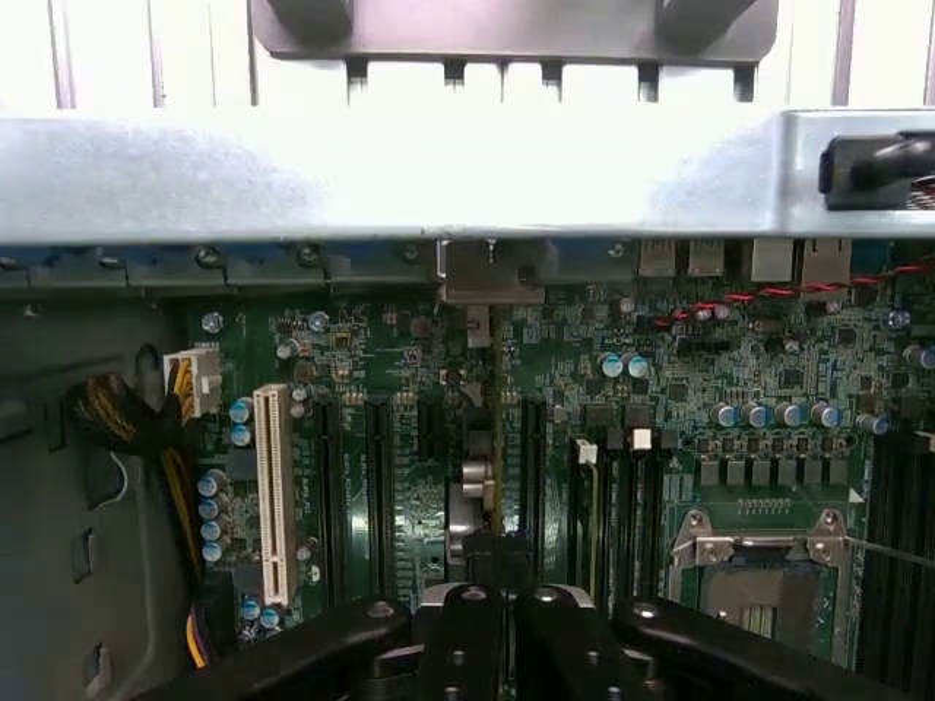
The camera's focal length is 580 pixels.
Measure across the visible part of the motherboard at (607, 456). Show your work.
Actual size ~ 27.5 cm
Opposite edges: (200, 442), (873, 466)
Size in pixels = sqrt((873 - 200)**2 + (466 - 442)**2) = 673 px
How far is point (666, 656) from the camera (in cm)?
9.2
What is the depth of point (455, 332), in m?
0.227
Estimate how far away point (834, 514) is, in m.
0.235
